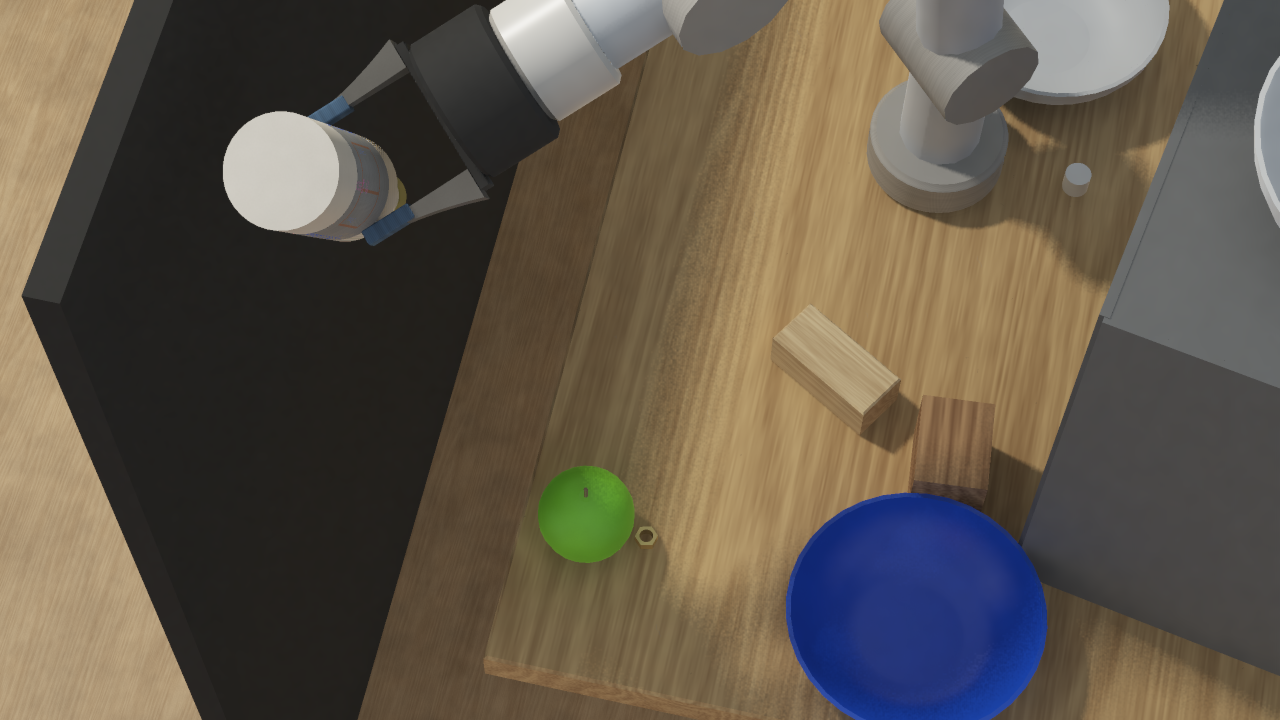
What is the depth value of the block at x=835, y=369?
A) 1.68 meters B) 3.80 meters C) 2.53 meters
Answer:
A) 1.68 meters
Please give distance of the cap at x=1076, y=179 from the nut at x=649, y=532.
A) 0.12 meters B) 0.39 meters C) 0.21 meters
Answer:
B) 0.39 meters
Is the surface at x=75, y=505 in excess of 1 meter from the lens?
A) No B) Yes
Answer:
B) Yes
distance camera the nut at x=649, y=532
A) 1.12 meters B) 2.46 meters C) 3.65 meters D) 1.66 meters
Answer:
D) 1.66 meters
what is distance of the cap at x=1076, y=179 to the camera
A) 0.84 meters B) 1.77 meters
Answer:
B) 1.77 meters
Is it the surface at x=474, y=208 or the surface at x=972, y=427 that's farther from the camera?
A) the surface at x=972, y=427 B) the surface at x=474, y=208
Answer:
B) the surface at x=474, y=208
